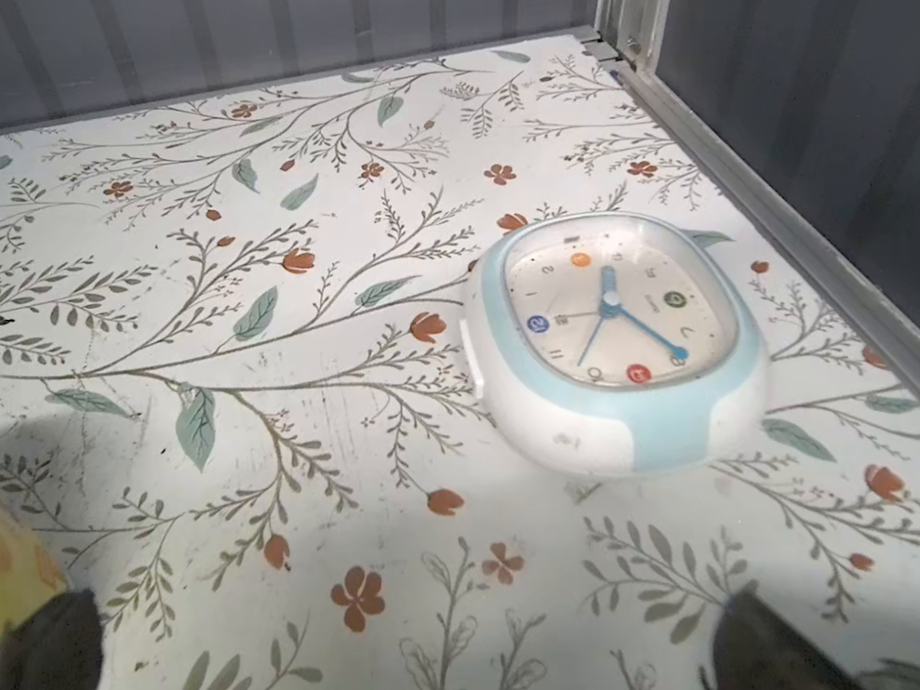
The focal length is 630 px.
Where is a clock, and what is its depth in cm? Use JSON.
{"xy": [615, 349], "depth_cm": 21.6}
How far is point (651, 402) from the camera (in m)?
0.19
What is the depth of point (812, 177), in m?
0.35
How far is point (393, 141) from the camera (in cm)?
36.8
